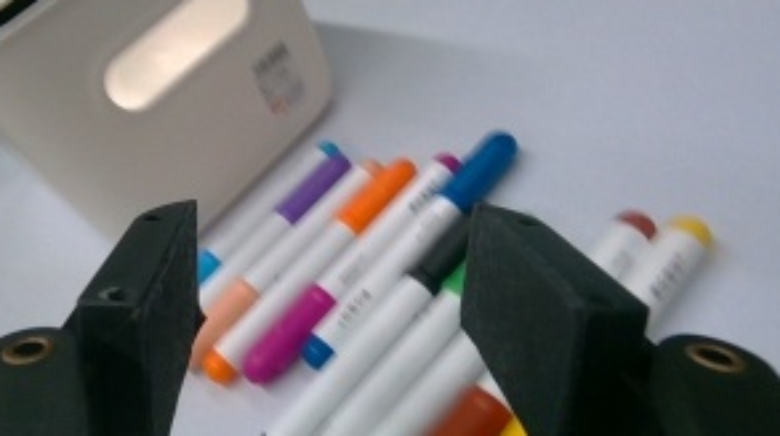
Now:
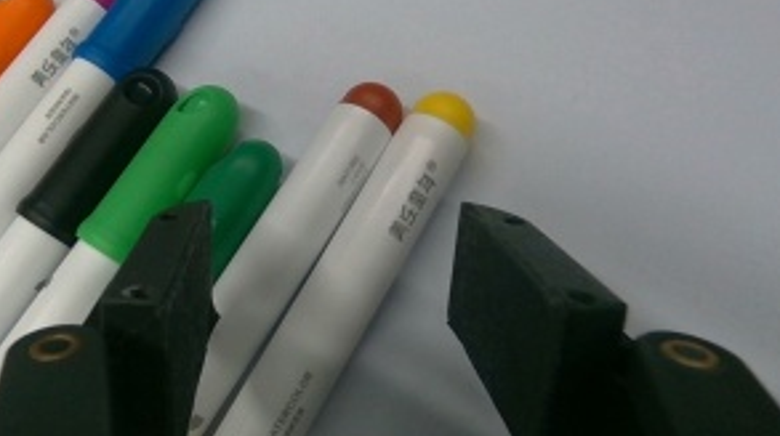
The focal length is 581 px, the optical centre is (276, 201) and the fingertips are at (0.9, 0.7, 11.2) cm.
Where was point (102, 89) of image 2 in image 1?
[452, 213]
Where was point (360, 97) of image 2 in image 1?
[625, 217]
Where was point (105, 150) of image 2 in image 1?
[456, 244]
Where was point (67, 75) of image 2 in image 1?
[430, 205]
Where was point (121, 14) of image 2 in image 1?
[461, 173]
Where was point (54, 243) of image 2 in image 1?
[427, 291]
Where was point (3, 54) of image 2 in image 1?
[388, 194]
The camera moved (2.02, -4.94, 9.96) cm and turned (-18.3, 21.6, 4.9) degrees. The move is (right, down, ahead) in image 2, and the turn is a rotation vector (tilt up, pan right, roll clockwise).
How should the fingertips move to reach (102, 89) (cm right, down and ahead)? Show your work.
Same point in image 1: (452, 213)
Lens distortion: small
Corrected for the turn = (452, 213) rotated by (18.3, -21.6, -4.9) degrees = (221, 17)
Parallax in x = 221 − 102 = 119 px
Pixels from centre = 221 − 276 = -55 px
Depth = (focal length × move right − pixels from centre × move ahead) ÷ parallax = (581 × 2.02 − (-55) × 9.96) ÷ 119 = (1173.62 − (-547.8)) ÷ 119 = 1721.42 ÷ 119 = 14.5 cm
Right of the camera = (x − centre x) × depth ÷ focal length = (102 − 276) × 14.5 ÷ 581 = -4.3 cm
Down from the camera = (y − centre y) × depth ÷ focal length = (89 − 201) × 14.5 ÷ 581 = -2.8 cm
Offset = (right, down, depth) − fingertips = (-4.3, -2.8, 14.5) − (0.9, 0.7, 11.2) = (-5.2, -3.5, 3.3) cm
Would the fingertips close on that exact spot? no
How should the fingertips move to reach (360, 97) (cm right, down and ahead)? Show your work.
Same point in image 1: (625, 217)
Lens distortion: small
Corrected for the turn = (625, 217) rotated by (18.3, -21.6, -4.9) degrees = (373, 16)
Parallax in y = 16 − 97 = -81 px
Pixels from centre = 16 − 201 = -185 px
Depth = (focal length × move down − pixels from centre × move ahead) ÷ parallax = (581 × (-4.94) − (-185) × 9.96) ÷ (-81) = (-2870.14 − (-1842.6)) ÷ (-81) = -1027.54 ÷ (-81) = 12.7 cm
Right of the camera = (x − centre x) × depth ÷ focal length = (360 − 276) × 12.7 ÷ 581 = 1.8 cm
Down from the camera = (y − centre y) × depth ÷ focal length = (97 − 201) × 12.7 ÷ 581 = -2.3 cm
Offset = (right, down, depth) − fingertips = (1.8, -2.3, 12.7) − (0.9, 0.7, 11.2) = (0.9, -3.0, 1.5) cm
Would the fingertips close on that exact spot? no
